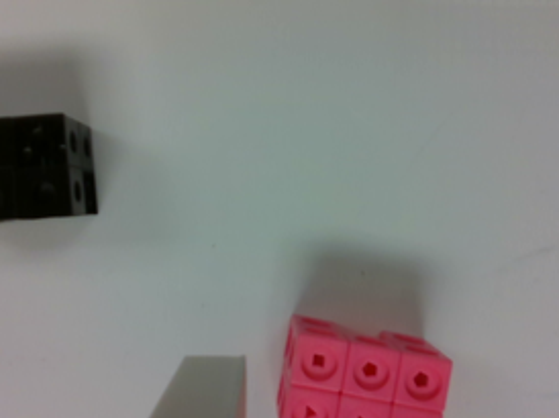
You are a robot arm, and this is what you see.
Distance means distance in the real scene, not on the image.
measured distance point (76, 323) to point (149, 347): 33 mm.
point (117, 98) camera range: 270 mm.
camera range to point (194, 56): 271 mm.
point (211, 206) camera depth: 271 mm.
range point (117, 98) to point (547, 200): 193 mm.
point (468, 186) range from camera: 276 mm.
